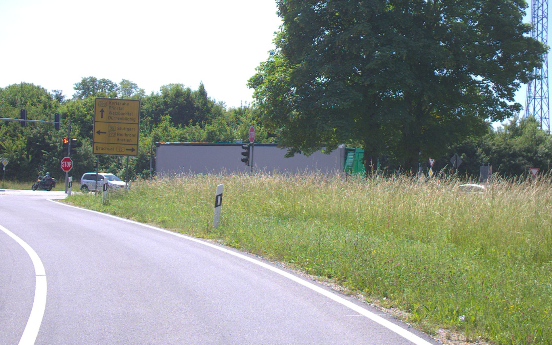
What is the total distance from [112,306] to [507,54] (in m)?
37.1

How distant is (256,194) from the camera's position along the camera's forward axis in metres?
27.4

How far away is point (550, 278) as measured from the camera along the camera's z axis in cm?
1272

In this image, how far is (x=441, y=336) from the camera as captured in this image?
868 cm

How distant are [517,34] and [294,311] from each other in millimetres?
34915

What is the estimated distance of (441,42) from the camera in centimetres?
3832

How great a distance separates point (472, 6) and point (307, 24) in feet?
24.0

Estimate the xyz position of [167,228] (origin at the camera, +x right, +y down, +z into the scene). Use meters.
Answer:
(-2.28, 1.27, 21.10)

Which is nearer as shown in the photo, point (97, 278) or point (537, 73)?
point (97, 278)

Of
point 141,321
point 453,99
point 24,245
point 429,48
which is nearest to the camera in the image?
point 141,321

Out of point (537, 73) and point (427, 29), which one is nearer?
point (427, 29)

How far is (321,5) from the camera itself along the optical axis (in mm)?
39361

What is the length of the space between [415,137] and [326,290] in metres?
29.1

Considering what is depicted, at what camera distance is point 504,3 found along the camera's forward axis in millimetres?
43321

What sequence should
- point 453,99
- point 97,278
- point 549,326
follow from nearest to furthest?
1. point 549,326
2. point 97,278
3. point 453,99

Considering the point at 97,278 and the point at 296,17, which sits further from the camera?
the point at 296,17

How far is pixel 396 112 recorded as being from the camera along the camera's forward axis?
37477mm

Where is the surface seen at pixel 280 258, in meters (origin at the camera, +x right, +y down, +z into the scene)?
(0.10, 1.40, 15.52)

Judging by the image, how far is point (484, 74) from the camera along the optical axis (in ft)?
144

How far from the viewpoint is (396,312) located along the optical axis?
34.1 ft

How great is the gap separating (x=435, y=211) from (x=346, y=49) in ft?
69.4

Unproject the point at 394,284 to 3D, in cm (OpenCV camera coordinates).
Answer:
(139, 132, 1139)

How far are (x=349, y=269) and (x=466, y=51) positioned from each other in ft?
93.4
